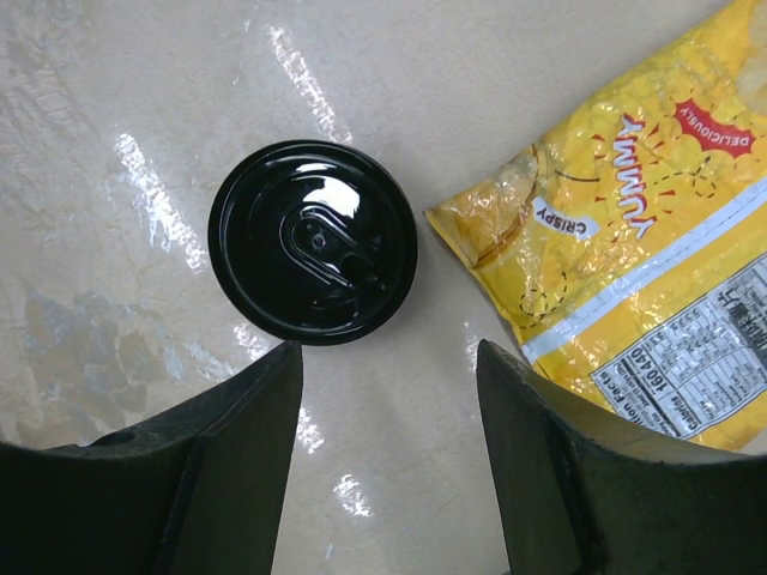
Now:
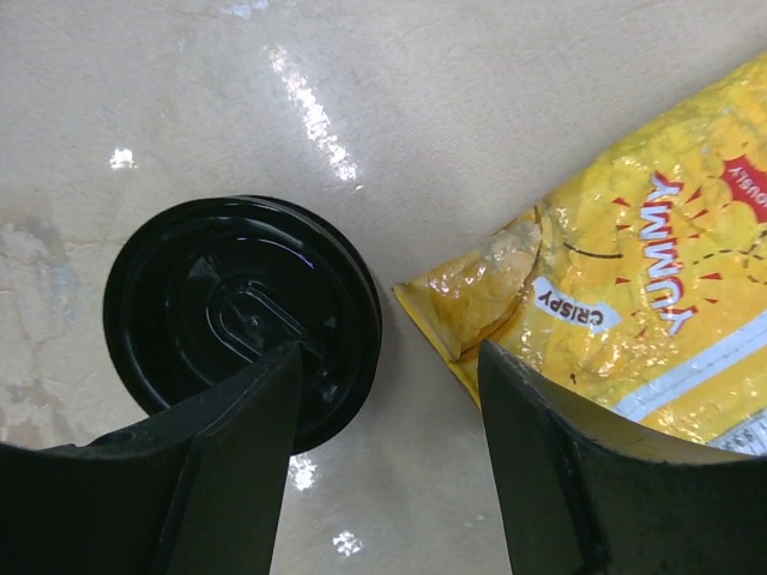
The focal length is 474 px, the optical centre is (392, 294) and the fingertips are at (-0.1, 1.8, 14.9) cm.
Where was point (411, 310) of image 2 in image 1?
[439, 228]
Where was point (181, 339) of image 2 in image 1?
[262, 256]
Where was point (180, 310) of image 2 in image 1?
[261, 235]
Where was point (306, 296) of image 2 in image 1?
[360, 217]
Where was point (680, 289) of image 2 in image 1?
[643, 203]
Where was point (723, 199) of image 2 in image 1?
[675, 133]
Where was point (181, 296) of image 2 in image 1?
[261, 223]
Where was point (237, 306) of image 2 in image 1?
[305, 228]
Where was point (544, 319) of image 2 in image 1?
[541, 229]
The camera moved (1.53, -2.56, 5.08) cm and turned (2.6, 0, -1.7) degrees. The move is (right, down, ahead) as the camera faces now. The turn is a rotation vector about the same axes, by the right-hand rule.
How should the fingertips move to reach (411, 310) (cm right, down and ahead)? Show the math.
In image 1: (439, 228)
Lens distortion: small
Without the rotation = (439, 228) rotated by (-2.6, 0, 1.7) degrees = (440, 251)
Disparity in y = 251 − 310 = -59 px
Pixels from centre = 251 − 294 = -43 px
Depth = (focal length × move down − pixels from centre × move ahead) / disparity = (474 × (-2.56) − (-43) × 5.08) / (-59) = (-1213.44 − (-218.44)) / (-59) = -995 / (-59) = 16.9 cm
Right of the camera = (x − centre x) × depth / focal length = (411 − 392) × 16.9 / 474 = 0.7 cm
Down from the camera = (y − centre y) × depth / focal length = (310 − 294) × 16.9 / 474 = 0.6 cm
From the fingertips = (right, down, depth) − fingertips = (0.7, 0.6, 16.9) − (-0.1, 1.8, 14.9) = (0.8, -1.2, 2.0) cm
Would the fingertips close on that exact spot? no
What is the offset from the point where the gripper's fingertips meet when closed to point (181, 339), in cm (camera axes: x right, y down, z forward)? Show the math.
In image 1: (262, 256)
Lens distortion: small
Without the rotation = (262, 256) rotated by (-2.6, 0, 1.7) degrees = (263, 274)
Disparity in x = 263 − 181 = 82 px
Pixels from centre = 263 − 392 = -129 px
Depth = (focal length × move right − pixels from centre × move ahead) / disparity = (474 × 1.53 − (-129) × 5.08) / 82 = (725.22 − (-655.32)) / 82 = 1380.54 / 82 = 16.8 cm
Right of the camera = (x − centre x) × depth / focal length = (181 − 392) × 16.8 / 474 = -7.5 cm
Down from the camera = (y − centre y) × depth / focal length = (339 − 294) × 16.8 / 474 = 1.6 cm
From the fingertips = (right, down, depth) − fingertips = (-7.5, 1.6, 16.8) − (-0.1, 1.8, 14.9) = (-7.4, -0.2, 1.9) cm
Would the fingertips close on that exact spot? no
